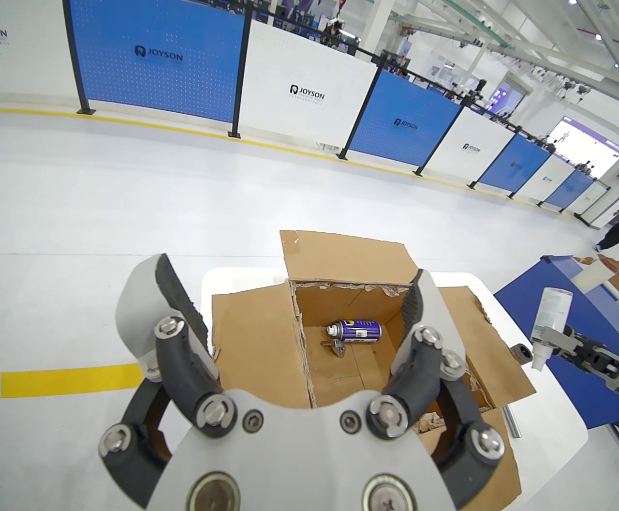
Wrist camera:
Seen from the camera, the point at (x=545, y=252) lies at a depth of 138 inches.
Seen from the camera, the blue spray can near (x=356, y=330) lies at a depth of 19 inches.
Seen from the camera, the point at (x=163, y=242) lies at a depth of 54 inches.
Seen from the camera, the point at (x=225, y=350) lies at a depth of 12 inches.
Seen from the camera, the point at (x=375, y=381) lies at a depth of 18 inches.
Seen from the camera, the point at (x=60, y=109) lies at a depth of 78 inches.
